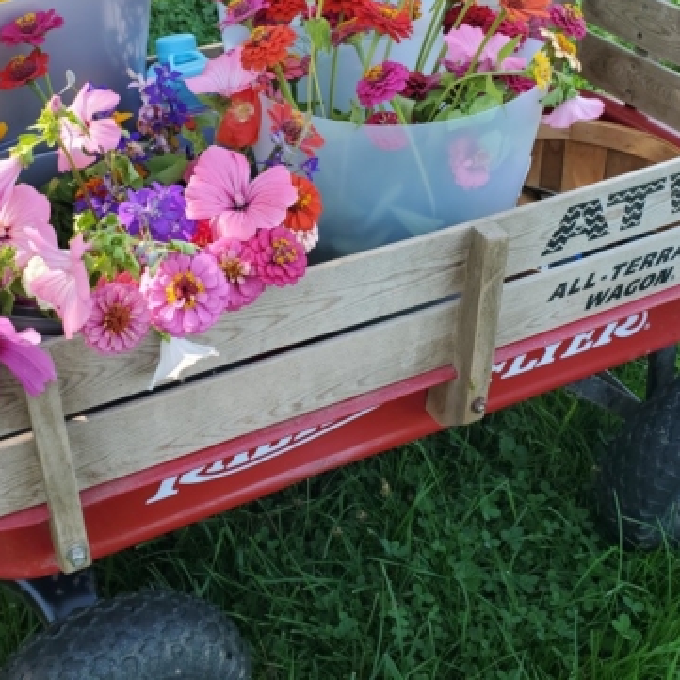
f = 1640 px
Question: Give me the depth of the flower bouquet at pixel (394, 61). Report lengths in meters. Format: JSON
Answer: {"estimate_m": 1.389}

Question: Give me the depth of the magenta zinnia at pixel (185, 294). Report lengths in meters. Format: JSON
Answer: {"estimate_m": 1.094}

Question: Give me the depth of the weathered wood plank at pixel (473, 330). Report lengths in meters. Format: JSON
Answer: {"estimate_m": 1.284}

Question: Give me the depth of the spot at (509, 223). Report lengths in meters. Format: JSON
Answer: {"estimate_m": 1.264}

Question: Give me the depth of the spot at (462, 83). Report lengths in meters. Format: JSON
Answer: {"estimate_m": 1.321}

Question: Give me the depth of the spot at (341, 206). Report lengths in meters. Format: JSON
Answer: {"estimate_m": 1.305}

